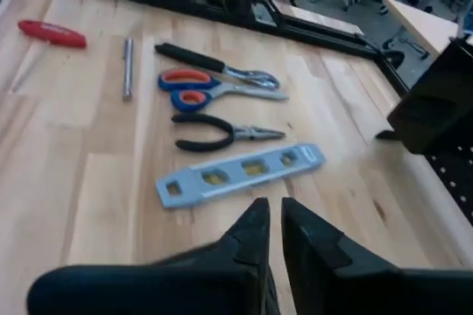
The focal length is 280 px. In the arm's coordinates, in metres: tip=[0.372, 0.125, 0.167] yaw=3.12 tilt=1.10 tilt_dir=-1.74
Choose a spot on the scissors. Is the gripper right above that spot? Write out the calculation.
Scissors: at (191, 84)
Where the gripper would land: (205, 313)
Error right in the picture ≈ -0.052 m
Error up in the picture ≈ 0.278 m
Picture right, in the arm's axes = (cos(yaw), sin(yaw)) = (cos(3.12), sin(3.12)) = (-1.000, 0.022)
Picture up, in the arm's axes = (-sin(yaw), cos(yaw)) = (-0.022, -1.000)
Move = error right · picture right + error up · picture up = -0.052 · (-1.000, 0.022) + 0.278 · (-0.022, -1.000) = (0.046, -0.279) m
New position = tip + move = (0.372, 0.125) + (0.046, -0.279) = (0.418, -0.154) m
Length of the move = √(0.046² + (-0.279)²) = 0.283 m
Lined up (within 0.02 m)? 0.283 ≥ 0.02, so no
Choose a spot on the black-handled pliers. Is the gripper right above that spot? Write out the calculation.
Black-handled pliers: at (250, 132)
Where the gripper would land: (205, 313)
Error right in the picture ≈ 0.035 m
Error up in the picture ≈ 0.216 m
Picture right, in the arm's axes = (cos(yaw), sin(yaw)) = (cos(3.12), sin(3.12)) = (-1.000, 0.022)
Picture up, in the arm's axes = (-sin(yaw), cos(yaw)) = (-0.022, -1.000)
Move = error right · picture right + error up · picture up = 0.035 · (-1.000, 0.022) + 0.216 · (-0.022, -1.000) = (-0.040, -0.215) m
New position = tip + move = (0.372, 0.125) + (-0.040, -0.215) = (0.332, -0.090) m
Length of the move = √((-0.040)² + (-0.215)²) = 0.219 m
Lined up (within 0.02 m)? 0.219 ≥ 0.02, so no
